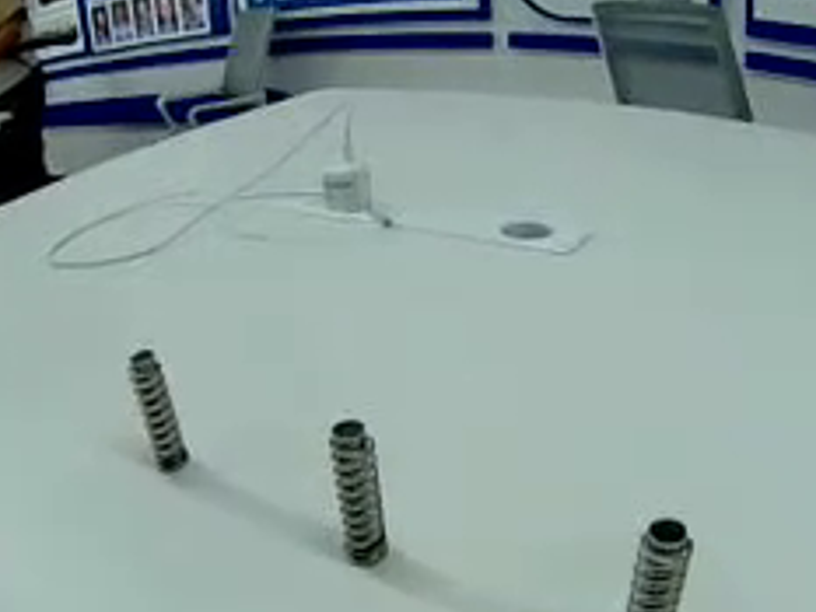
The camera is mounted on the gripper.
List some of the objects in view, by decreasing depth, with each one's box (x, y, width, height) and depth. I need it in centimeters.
1. gray mesh chair: [158, 7, 119, 119]; 268.1 cm
2. white power adapter: [322, 161, 49, 56]; 60.7 cm
3. metal spring: [130, 350, 59, 122]; 30.9 cm
4. metal spring: [329, 420, 60, 147]; 25.0 cm

